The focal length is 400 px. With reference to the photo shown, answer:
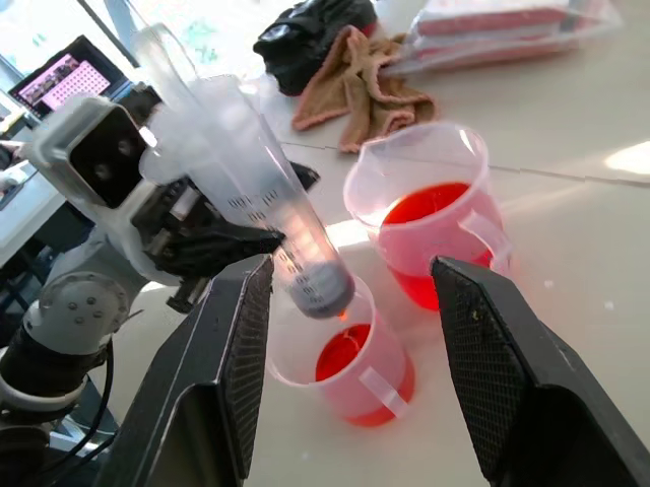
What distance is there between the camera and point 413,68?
49.3 cm

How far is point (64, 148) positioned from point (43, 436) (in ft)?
0.772

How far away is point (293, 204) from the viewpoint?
186 millimetres

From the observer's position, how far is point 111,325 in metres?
0.272

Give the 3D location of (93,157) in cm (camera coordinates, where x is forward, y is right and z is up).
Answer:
(18.8, -10.8, 4.1)

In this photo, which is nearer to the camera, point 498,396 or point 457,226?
point 498,396

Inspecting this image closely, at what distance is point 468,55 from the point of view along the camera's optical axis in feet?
1.495

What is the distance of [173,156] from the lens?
0.162 meters

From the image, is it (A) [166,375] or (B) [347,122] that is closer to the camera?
(A) [166,375]

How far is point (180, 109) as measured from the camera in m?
0.151

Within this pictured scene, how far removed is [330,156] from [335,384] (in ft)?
1.179

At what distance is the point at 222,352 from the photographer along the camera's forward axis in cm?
6.2

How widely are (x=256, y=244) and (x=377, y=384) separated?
0.112 metres

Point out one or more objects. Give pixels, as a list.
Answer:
- red liquid [343,358]

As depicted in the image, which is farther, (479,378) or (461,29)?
(461,29)

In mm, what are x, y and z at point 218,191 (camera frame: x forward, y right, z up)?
(172, -44, 22)

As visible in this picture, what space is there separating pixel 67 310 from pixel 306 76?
0.523 metres

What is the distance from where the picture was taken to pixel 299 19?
628mm
